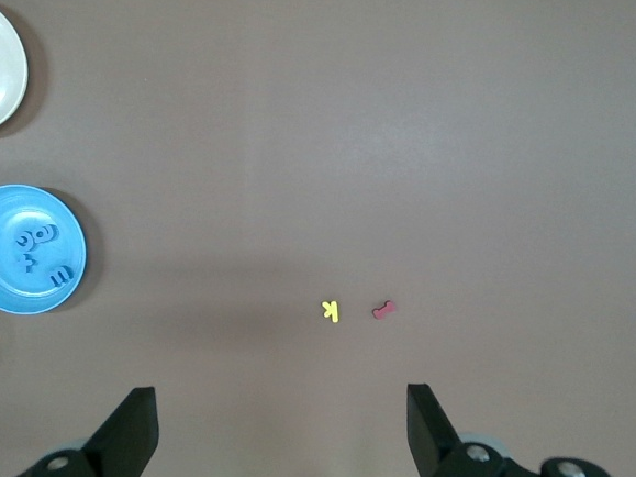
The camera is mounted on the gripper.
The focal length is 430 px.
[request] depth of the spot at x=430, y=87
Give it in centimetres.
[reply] ~62.4 cm
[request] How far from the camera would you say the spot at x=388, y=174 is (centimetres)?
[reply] ~63.9 cm
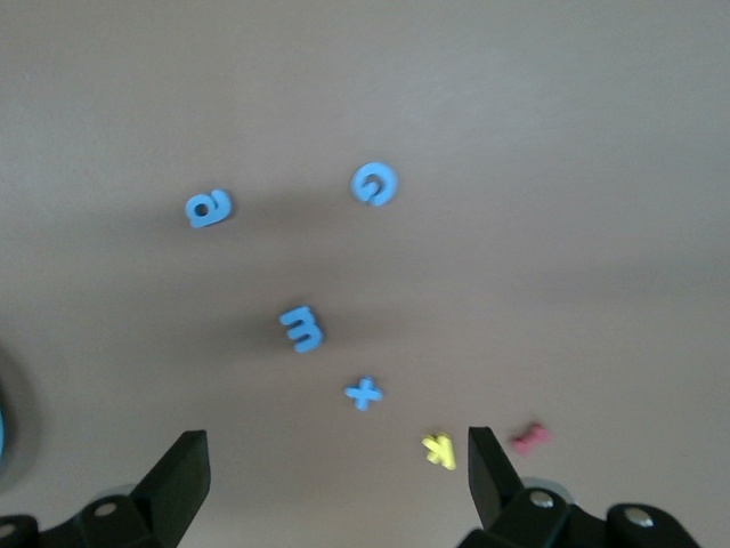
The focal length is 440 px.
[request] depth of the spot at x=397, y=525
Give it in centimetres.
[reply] ~42.6 cm
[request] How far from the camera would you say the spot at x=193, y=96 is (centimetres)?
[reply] ~32.5 cm
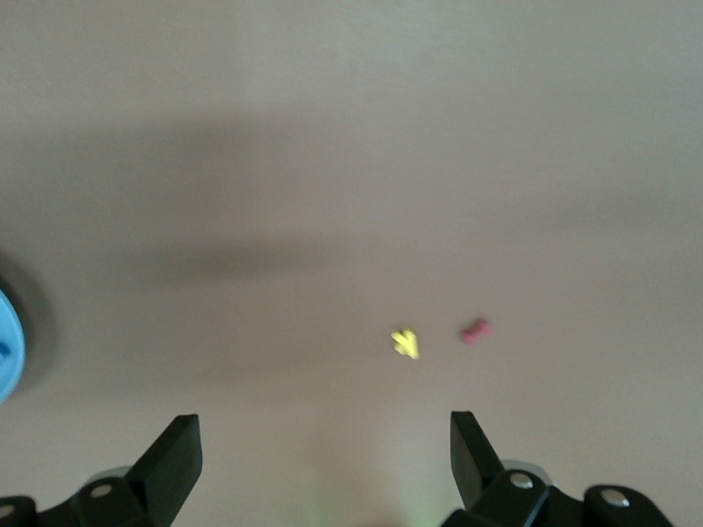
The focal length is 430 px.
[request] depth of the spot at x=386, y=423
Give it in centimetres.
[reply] ~52.5 cm
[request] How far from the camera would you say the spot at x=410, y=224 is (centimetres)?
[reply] ~42.6 cm
